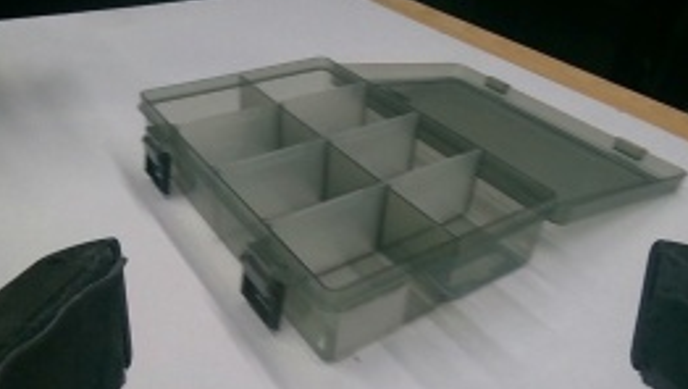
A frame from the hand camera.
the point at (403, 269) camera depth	9 in
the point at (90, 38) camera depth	20 in
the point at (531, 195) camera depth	11 in
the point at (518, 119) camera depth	16 in
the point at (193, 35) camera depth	21 in
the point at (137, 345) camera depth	9 in
